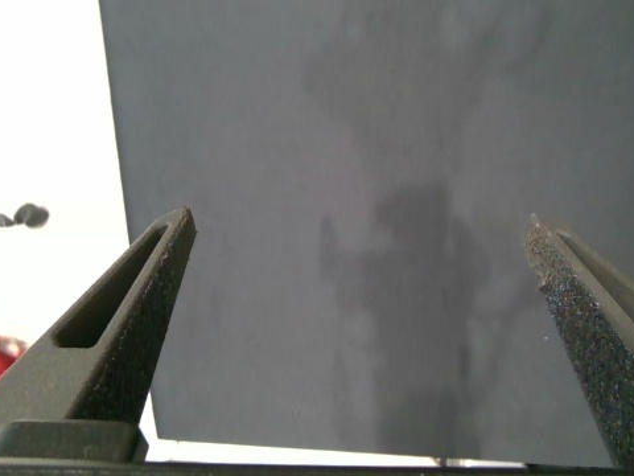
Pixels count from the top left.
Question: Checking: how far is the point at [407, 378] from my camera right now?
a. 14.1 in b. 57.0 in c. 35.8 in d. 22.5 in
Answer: a.

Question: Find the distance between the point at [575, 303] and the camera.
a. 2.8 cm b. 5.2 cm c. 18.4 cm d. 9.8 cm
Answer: d.

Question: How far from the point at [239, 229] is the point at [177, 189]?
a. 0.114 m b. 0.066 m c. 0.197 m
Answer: b.

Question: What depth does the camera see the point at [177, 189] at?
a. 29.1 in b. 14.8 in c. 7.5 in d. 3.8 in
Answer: b.

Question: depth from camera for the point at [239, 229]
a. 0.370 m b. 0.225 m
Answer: a.

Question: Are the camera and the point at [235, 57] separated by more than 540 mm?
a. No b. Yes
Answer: a.

